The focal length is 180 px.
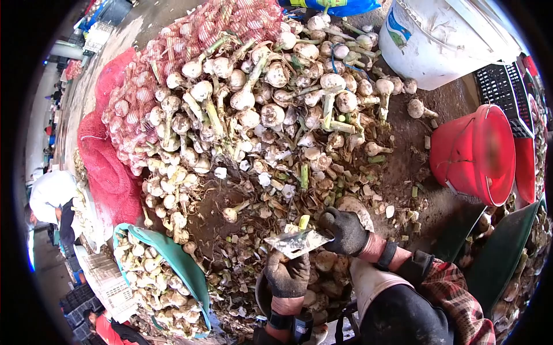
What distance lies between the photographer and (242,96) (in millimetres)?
326

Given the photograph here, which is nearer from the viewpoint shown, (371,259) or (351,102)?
(371,259)

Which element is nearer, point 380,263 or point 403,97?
point 380,263

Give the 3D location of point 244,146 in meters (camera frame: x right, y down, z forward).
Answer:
(-0.110, -0.078, 0.421)

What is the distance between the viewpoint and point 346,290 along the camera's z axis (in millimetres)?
403

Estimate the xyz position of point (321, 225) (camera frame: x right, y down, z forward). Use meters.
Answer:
(0.061, 0.088, 0.319)

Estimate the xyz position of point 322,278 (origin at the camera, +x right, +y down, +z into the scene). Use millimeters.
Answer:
(90, 271, 417)

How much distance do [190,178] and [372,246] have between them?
50.3cm

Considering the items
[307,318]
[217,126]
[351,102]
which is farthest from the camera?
[351,102]

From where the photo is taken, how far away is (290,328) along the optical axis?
0.781 ft

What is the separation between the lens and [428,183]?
427 mm

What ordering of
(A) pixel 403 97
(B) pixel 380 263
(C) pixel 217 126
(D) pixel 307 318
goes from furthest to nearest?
1. (A) pixel 403 97
2. (C) pixel 217 126
3. (B) pixel 380 263
4. (D) pixel 307 318

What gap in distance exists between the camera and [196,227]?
0.545m

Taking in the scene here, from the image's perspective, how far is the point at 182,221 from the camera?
51.7 cm

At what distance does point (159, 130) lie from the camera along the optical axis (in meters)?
0.340

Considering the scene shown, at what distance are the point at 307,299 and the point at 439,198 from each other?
51.5cm

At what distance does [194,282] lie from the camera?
1.441 feet

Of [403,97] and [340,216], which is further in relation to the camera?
[403,97]

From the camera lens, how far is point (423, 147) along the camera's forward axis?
0.424 metres

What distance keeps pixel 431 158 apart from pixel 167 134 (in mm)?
721

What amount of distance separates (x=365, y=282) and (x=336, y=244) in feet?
0.310

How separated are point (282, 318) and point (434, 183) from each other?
1.837 feet

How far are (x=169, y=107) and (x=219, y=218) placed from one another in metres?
0.364
